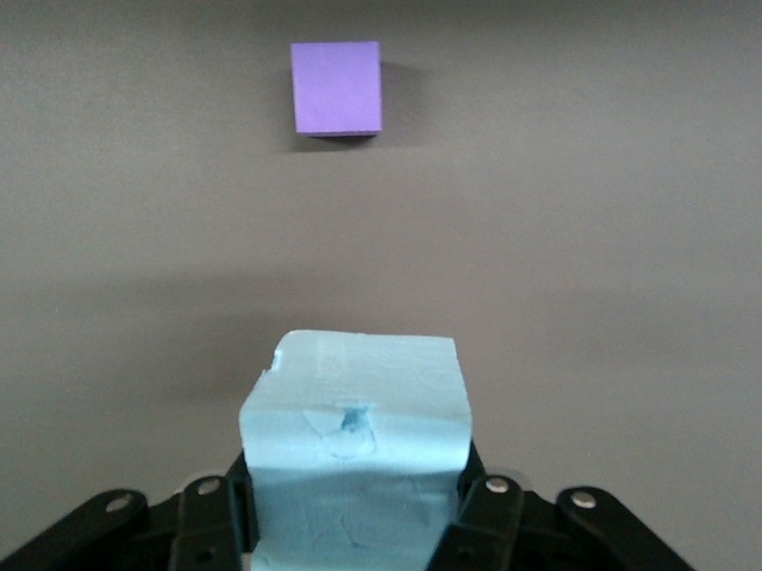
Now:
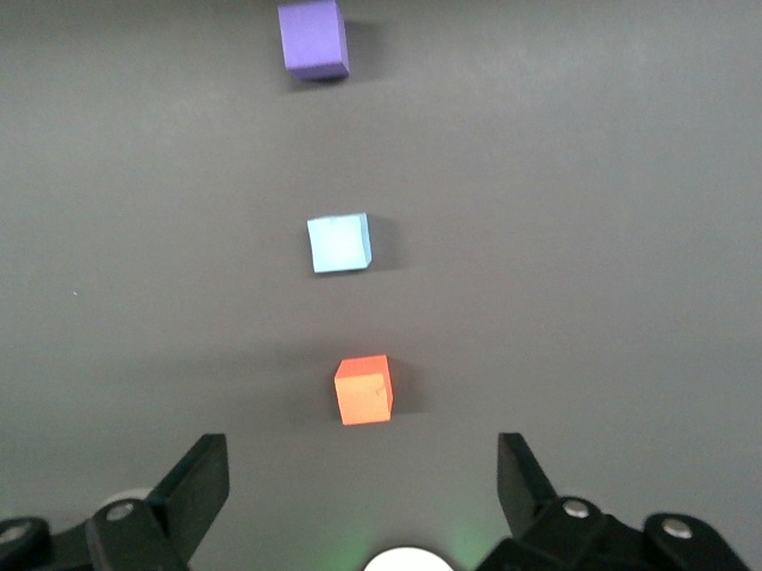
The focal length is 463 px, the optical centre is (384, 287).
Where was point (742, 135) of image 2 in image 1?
out of view
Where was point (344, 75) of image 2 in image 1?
[371, 137]
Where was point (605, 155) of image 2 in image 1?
[689, 259]
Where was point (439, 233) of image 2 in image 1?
[480, 345]
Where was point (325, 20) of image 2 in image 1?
[361, 70]
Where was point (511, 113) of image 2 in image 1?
[584, 202]
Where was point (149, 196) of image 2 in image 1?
[80, 282]
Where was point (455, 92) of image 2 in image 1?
[516, 170]
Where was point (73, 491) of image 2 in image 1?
out of view
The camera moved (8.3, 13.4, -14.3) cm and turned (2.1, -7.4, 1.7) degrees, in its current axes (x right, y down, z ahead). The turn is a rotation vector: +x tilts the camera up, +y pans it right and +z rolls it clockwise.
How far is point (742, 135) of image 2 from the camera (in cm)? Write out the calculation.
Match in image 1: out of view, so can't triangulate
Depth ~ 51.9 cm
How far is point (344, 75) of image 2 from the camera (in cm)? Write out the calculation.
Match in image 1: (371, 137)
Lens distortion: small
Without the rotation = (371, 137) rotated by (-2.1, 7.4, -1.7) degrees = (427, 155)
Parallax in x = 427 - 344 = 83 px
Pixels from centre = 427 - 384 = 43 px
Depth = (focal length * move right - pixels from centre * move ahead) / parallax = (463 * 8.3 - 43 * (-14.3)) / 83 = (3842.9 - (-614.9)) / 83 = 4457.8 / 83 = 53.7 cm
